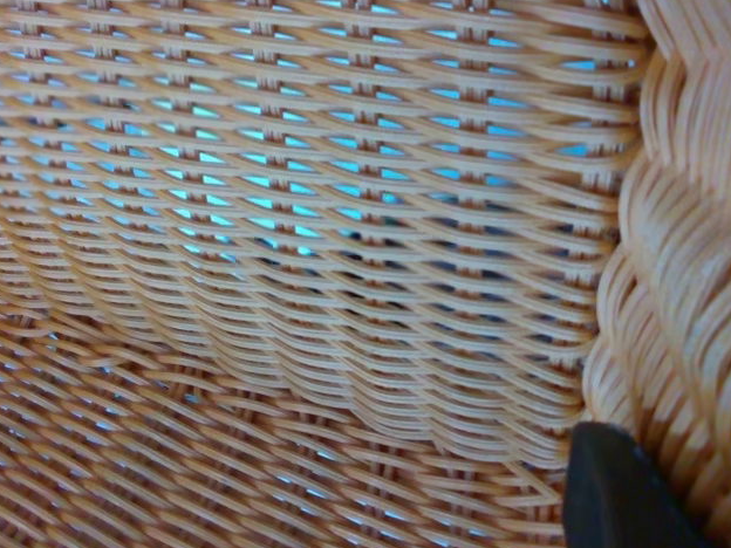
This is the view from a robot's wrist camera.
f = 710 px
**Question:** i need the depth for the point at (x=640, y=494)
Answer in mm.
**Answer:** 99 millimetres

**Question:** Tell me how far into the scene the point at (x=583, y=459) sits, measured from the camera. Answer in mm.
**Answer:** 112 millimetres

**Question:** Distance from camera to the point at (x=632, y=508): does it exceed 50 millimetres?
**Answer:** yes

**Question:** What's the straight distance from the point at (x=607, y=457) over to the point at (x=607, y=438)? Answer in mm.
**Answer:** 6 millimetres

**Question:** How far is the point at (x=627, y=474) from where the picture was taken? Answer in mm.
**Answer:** 104 millimetres

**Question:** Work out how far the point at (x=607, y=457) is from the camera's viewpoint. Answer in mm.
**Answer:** 109 millimetres

